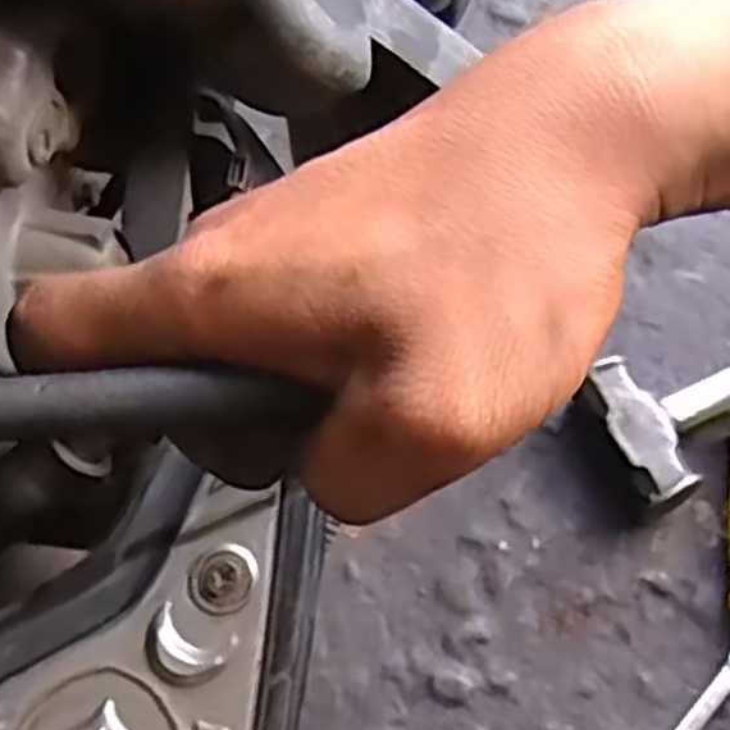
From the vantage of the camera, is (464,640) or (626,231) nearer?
(626,231)

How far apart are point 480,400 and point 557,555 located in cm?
42.9

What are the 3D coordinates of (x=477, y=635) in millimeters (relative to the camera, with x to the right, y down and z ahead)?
(65, 153, 565)

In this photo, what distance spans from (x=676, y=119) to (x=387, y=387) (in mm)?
74

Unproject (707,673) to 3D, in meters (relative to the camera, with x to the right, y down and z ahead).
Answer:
(0.195, 0.174, 0.554)

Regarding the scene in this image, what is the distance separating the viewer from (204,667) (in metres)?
0.295

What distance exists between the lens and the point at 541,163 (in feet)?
0.586

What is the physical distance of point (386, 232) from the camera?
0.180m

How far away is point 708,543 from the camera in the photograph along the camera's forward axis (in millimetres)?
581

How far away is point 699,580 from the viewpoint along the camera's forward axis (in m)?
0.572

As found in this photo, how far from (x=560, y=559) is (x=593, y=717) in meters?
0.087

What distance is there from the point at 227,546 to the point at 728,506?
37.8 centimetres

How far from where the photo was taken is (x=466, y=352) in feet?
0.571

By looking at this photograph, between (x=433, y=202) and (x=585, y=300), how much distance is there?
0.111 feet

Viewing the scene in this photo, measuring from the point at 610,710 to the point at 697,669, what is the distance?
0.182 feet

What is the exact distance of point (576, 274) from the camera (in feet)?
0.587

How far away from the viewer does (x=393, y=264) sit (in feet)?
0.582

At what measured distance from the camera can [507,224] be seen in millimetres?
177

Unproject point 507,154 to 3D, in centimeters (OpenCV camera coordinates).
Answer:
(2.7, -3.9, 17.9)

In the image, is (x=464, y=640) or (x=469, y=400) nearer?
(x=469, y=400)
